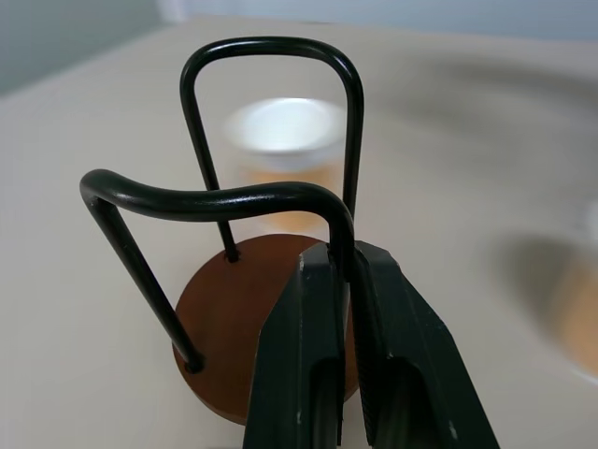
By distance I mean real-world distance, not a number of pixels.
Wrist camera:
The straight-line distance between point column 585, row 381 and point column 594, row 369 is 0.4 inches.
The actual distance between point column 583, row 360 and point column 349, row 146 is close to 7.7 inches.
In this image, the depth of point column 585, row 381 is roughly 7.7 inches.
